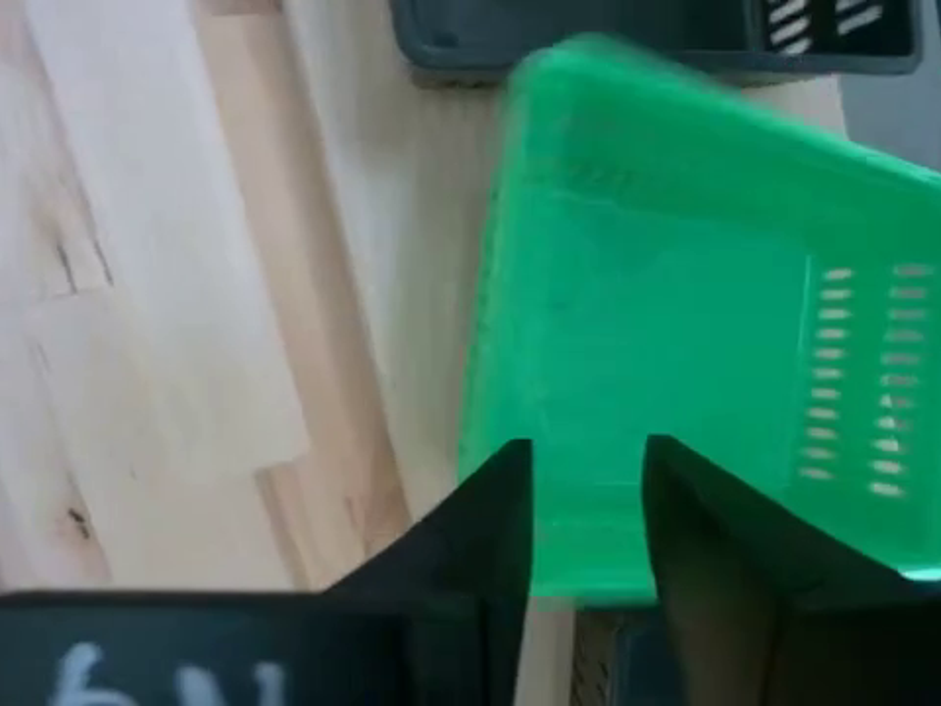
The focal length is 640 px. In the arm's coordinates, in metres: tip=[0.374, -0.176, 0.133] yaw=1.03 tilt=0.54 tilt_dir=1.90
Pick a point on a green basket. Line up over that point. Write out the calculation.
Green basket: pixel (738, 336)
Going straight down, the gripper lands at: (446, 428)
Offset right in the image ~ 0.109 m
Offset up in the image ~ 0.032 m
Image right, in the arm's axes = (cos(yaw), sin(yaw)) = (cos(1.03), sin(1.03)) = (0.515, 0.857)
Image up, in the arm's axes = (-sin(yaw), cos(yaw)) = (-0.857, 0.515)
Move = offset right * image right + offset up * image up = 0.109 * (0.515, 0.857) + 0.032 * (-0.857, 0.515) = (0.029, 0.110) m
Goal = tip + move = (0.374, -0.176) + (0.029, 0.110) = (0.403, -0.066) m
Distance to move = sqrt(0.029**2 + 0.110**2) = 0.114 m
Lined up before moving (within 0.02 m)? 0.114 >= 0.02, so no
